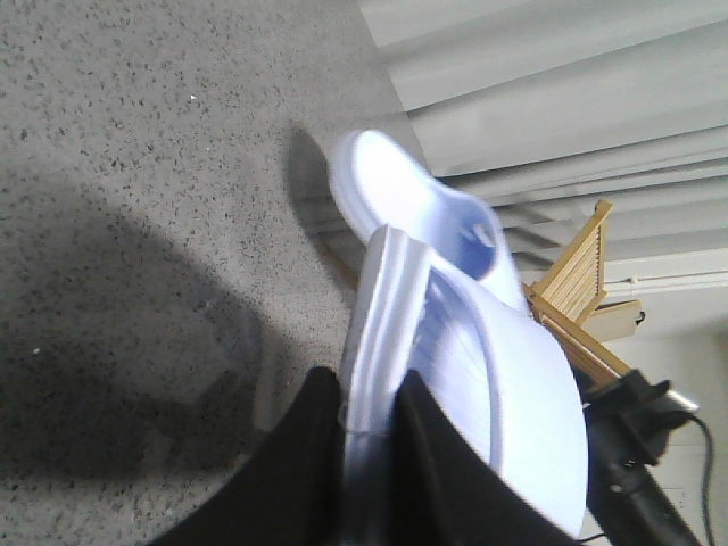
### Give me the depth of the surface at (365, 468). Roughly is fine.
0.09 metres.

### distance from the surface at (339, 36) to the surface at (365, 468)? Roughly is fine.
0.51 metres.

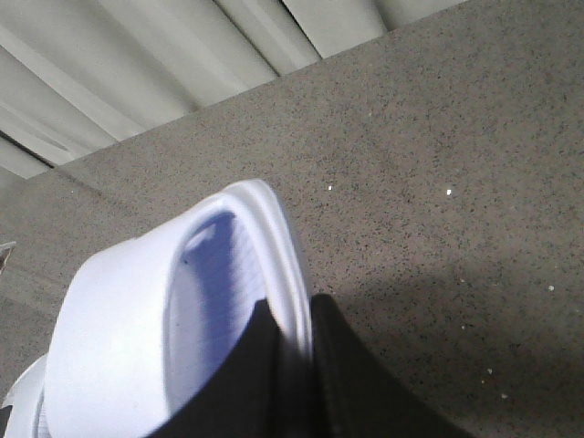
### Give me the depth of the surface at (515, 285). Roughly is fine.
0.33 metres.

### distance from the surface at (370, 307) to the surface at (81, 350)? Roughly is fine.
0.27 metres.

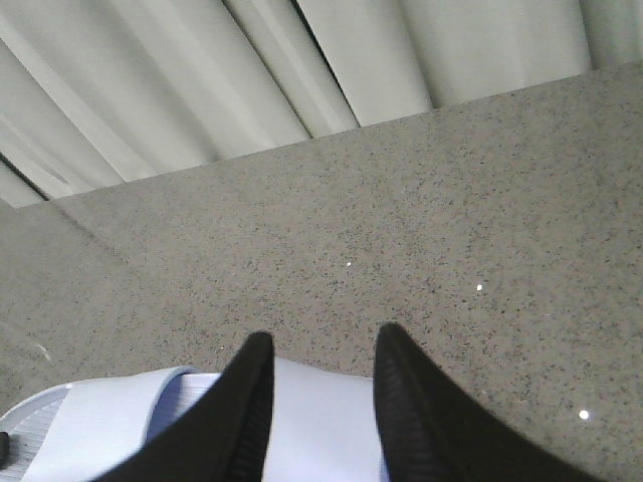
### Give me the depth of the surface at (422, 170). Roughly is fine.
0.52 metres.

### distance from the surface at (195, 115) to the surface at (620, 37)? Roughly is fine.
0.52 metres.

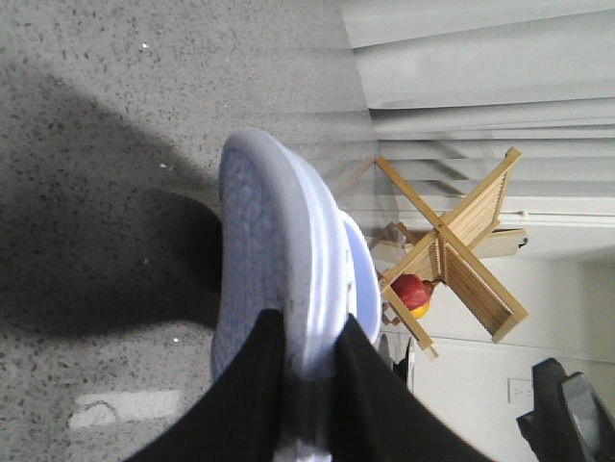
### Give me the depth of the surface at (348, 38). Roughly is fine.
0.67 metres.

### distance from the surface at (149, 74) to the surface at (374, 24)? Roughly is fine.
0.50 metres.

